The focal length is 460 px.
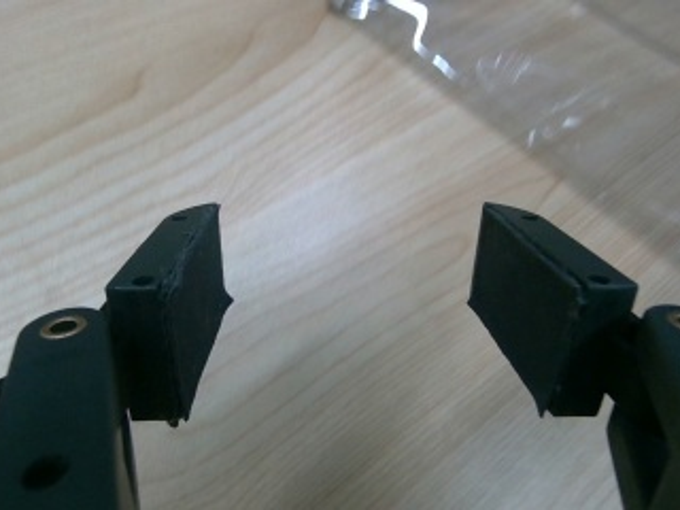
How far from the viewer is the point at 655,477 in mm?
65

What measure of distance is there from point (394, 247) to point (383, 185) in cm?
2.5

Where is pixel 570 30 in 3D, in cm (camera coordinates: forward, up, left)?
(21.9, 10.5, -10.8)

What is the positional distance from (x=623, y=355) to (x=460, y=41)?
175 millimetres

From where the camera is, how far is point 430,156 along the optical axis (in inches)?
6.74

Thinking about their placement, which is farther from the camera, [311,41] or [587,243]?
[311,41]

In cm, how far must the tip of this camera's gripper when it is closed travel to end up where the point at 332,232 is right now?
4.3

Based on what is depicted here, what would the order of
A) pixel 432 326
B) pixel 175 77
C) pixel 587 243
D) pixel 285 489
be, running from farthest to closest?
pixel 175 77 > pixel 587 243 > pixel 432 326 > pixel 285 489

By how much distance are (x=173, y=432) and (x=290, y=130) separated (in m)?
0.110

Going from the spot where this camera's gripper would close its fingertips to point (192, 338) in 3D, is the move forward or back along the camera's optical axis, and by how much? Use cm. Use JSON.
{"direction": "back", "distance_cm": 2.4}

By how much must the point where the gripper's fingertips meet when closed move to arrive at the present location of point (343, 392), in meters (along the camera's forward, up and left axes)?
(0.018, -0.042, 0.000)

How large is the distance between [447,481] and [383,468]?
0.053 feet

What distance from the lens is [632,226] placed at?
0.163 metres

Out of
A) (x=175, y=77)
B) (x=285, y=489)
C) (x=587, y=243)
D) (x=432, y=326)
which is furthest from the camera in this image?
(x=175, y=77)

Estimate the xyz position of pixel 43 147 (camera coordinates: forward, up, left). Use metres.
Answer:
(0.158, 0.038, 0.105)

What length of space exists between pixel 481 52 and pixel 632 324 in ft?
0.542

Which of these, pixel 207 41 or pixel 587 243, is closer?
pixel 587 243

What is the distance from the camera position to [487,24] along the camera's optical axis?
216 millimetres

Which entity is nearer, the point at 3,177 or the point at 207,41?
the point at 3,177

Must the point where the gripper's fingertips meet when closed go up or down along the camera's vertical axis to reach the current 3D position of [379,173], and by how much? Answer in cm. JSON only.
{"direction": "up", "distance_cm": 2.5}

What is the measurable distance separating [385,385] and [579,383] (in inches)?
2.25

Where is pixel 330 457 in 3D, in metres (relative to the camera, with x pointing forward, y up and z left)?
(0.117, -0.052, 0.003)

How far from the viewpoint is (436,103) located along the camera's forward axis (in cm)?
18.6

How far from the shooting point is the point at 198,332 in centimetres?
8.8

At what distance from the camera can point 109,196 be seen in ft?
0.493

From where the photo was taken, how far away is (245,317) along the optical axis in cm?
13.4

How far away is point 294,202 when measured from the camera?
15.5 cm
